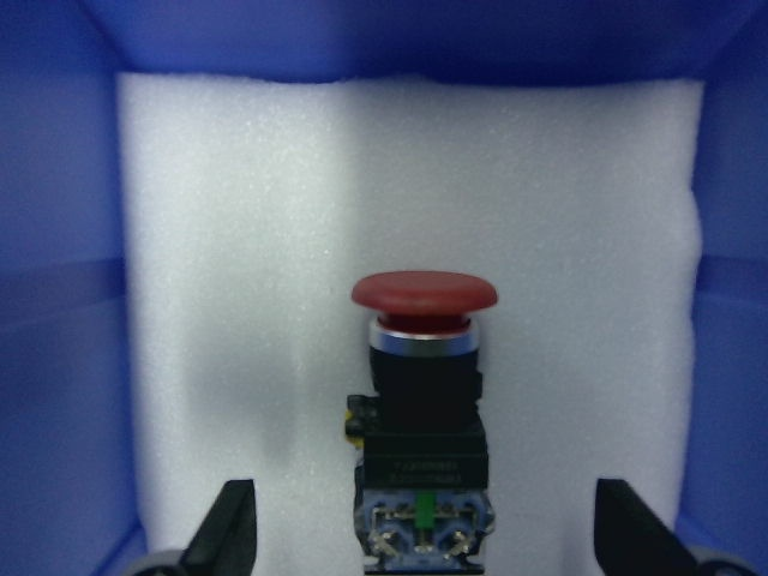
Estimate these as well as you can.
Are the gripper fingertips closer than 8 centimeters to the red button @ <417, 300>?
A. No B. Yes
B. Yes
